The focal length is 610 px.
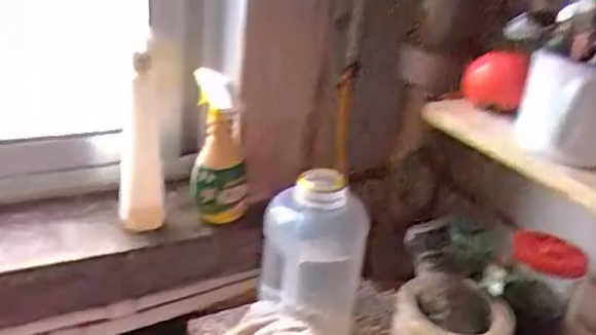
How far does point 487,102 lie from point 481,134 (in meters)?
0.037

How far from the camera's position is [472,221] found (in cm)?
80.7

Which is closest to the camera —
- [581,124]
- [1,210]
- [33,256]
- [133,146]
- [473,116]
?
[581,124]

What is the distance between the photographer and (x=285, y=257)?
72.0cm

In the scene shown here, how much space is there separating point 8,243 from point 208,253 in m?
0.252

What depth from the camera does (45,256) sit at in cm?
73.9

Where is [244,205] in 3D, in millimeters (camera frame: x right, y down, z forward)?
(-74, 52, 841)

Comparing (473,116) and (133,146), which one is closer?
(473,116)

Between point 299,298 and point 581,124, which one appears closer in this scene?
point 581,124

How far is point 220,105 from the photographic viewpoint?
2.607ft

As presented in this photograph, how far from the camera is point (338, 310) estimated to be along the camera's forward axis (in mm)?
762

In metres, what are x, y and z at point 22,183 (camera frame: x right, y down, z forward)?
(-0.373, 0.022, 0.824)

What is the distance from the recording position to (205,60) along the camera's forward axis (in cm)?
85.9

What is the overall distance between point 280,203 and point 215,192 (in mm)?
134

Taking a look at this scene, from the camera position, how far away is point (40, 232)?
2.651ft

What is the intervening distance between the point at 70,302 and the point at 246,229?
246mm

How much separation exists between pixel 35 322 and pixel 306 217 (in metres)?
0.364

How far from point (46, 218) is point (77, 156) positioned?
93 millimetres

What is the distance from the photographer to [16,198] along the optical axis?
0.834 metres

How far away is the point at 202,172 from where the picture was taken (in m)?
0.799

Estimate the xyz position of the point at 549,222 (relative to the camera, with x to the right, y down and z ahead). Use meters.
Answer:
(0.334, 0.073, 0.809)

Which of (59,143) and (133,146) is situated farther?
(133,146)

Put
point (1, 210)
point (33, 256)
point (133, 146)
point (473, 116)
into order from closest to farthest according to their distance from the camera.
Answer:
point (473, 116)
point (33, 256)
point (1, 210)
point (133, 146)
